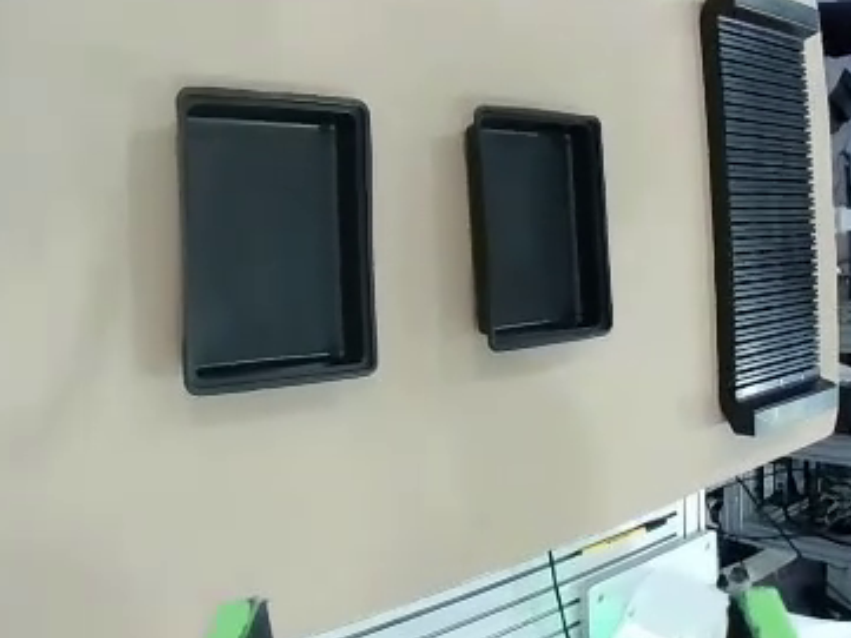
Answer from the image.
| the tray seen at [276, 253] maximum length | 7.4 inches |
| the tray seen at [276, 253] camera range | 22.0 inches |
